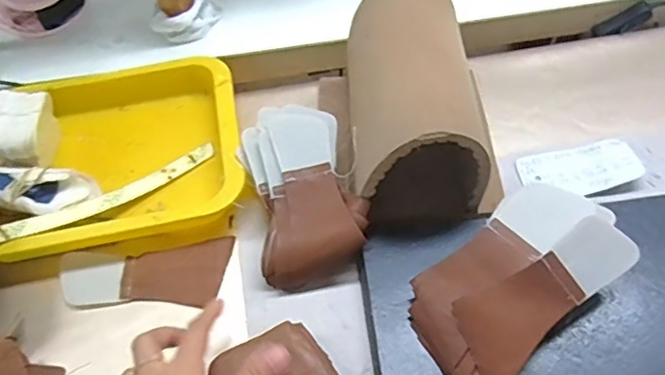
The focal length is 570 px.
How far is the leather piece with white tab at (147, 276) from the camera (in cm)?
49.2
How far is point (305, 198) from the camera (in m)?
0.47
